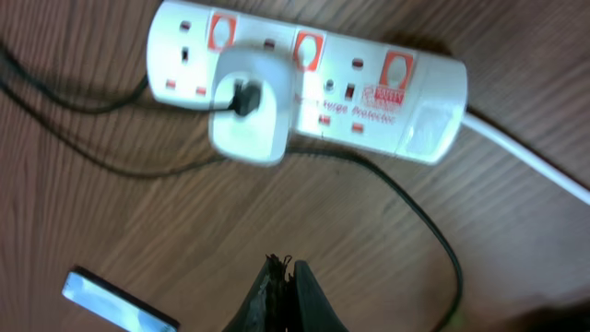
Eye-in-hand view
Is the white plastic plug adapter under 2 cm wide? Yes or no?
No
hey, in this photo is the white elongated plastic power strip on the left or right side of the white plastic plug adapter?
right
